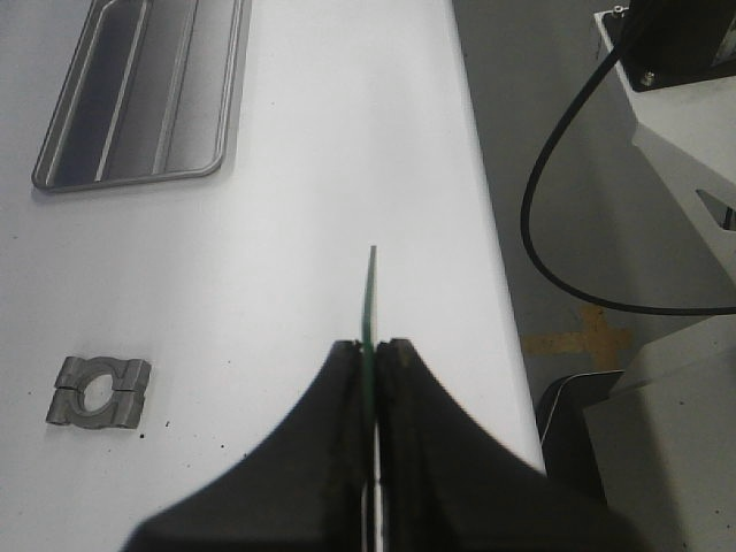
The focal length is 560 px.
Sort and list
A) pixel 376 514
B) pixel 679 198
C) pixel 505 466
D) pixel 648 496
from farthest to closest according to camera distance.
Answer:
pixel 648 496 → pixel 679 198 → pixel 376 514 → pixel 505 466

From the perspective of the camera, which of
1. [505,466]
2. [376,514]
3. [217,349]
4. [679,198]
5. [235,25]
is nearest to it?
[505,466]

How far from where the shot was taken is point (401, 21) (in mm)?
468

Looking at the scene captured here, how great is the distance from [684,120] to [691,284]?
2.603 feet

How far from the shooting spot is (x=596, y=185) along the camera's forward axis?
1.184 m

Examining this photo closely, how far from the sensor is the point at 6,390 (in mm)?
346

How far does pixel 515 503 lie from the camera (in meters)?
0.062

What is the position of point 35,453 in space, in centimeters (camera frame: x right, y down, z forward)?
(-19.0, 11.6, 32.3)

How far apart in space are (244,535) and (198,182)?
38.3 cm

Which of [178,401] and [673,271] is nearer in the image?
[178,401]

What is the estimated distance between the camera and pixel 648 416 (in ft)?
2.195

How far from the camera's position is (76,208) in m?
0.414

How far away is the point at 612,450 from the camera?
73.9cm

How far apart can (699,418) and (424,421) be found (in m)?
0.624

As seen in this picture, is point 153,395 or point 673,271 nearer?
point 153,395

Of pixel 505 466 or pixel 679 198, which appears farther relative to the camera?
pixel 679 198

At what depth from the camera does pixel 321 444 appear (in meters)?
0.078

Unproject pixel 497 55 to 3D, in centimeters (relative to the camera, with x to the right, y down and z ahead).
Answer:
(31.8, -48.2, 140.3)

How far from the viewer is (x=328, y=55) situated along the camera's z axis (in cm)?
46.0

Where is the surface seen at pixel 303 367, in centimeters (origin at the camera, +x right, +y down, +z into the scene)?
(-3.8, 6.8, 32.6)

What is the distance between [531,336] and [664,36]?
769 mm

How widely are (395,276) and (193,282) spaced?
0.431 ft

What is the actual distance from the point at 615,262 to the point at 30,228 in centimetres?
99.1
